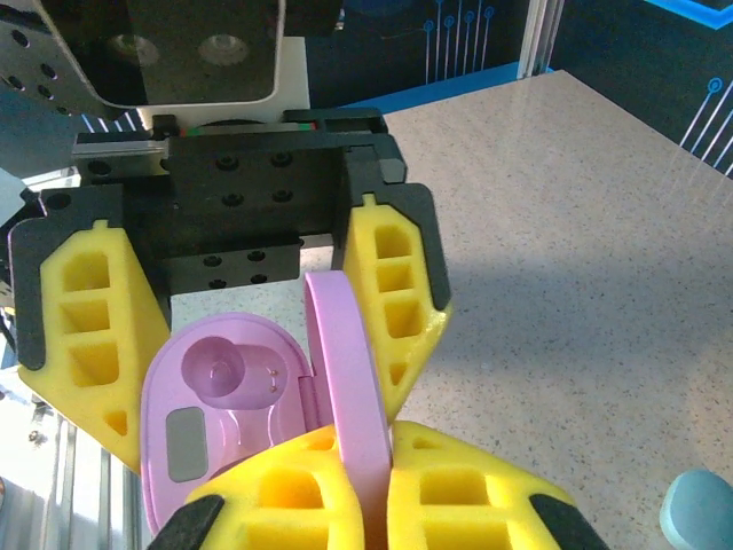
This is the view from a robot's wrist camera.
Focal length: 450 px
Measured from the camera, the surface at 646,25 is 24.2 in away.
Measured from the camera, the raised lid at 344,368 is 3.0 in away.
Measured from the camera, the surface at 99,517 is 13.9 in away.
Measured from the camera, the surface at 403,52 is 29.0 in away.
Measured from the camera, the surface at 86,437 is 15.6 in away.
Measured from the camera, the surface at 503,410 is 15.2 in away.
